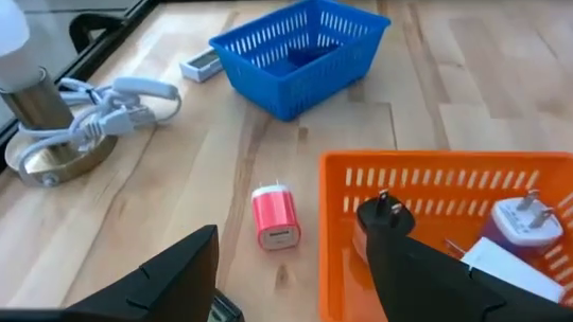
(1) What about the orange tray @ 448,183, within 6.3 centimeters of the jaw tips?
Solution: Nope
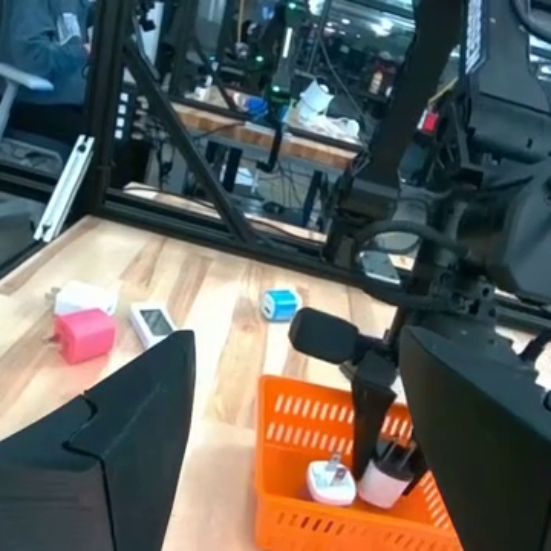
(2) What about the white plug @ 78,297, within 20 centimeters of the jaw tips?
Solution: Nope
